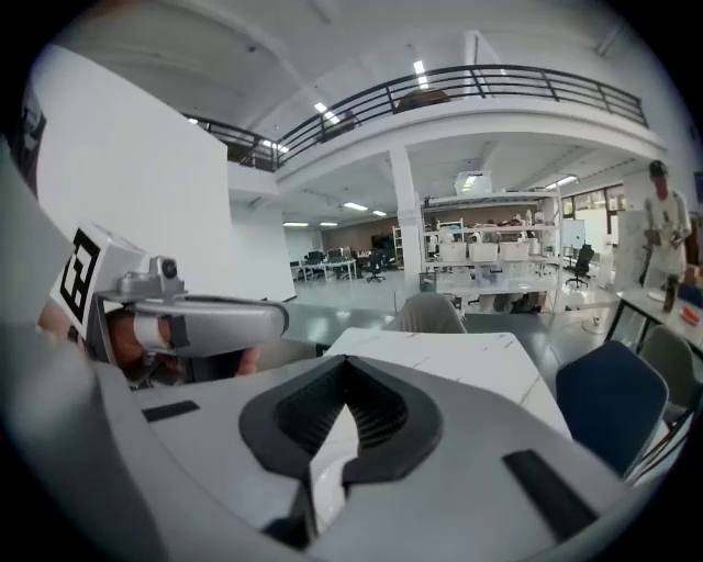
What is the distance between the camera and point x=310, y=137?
258 centimetres
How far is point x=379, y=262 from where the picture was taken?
566 centimetres
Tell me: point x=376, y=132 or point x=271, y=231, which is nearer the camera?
point x=376, y=132
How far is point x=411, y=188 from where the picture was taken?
195 centimetres
